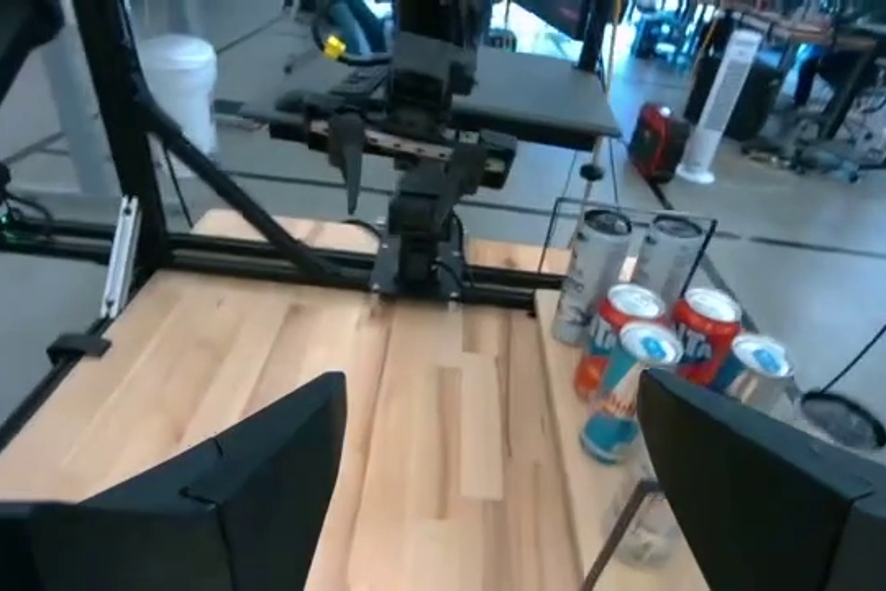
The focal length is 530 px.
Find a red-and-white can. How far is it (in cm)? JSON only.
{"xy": [706, 312], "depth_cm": 50.9}
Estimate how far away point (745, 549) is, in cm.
7.4
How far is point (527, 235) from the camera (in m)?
2.753
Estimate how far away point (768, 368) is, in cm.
43.3
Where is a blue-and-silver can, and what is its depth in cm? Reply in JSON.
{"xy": [757, 370], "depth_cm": 43.1}
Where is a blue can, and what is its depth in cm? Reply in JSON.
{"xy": [647, 350], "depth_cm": 43.2}
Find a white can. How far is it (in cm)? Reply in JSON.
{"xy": [673, 240], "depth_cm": 55.9}
